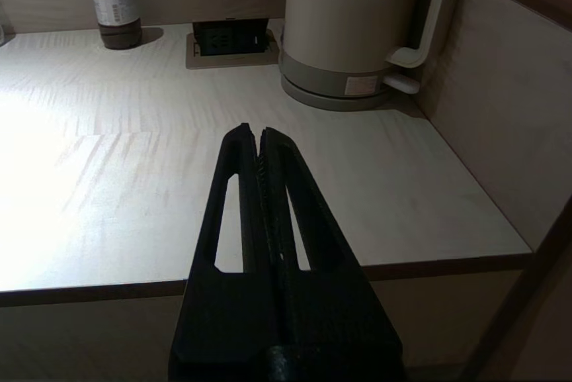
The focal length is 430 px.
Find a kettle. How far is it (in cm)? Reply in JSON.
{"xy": [347, 56], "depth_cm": 45.4}
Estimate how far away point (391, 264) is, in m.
0.334
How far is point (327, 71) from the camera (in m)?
0.471
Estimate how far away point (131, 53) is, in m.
0.645
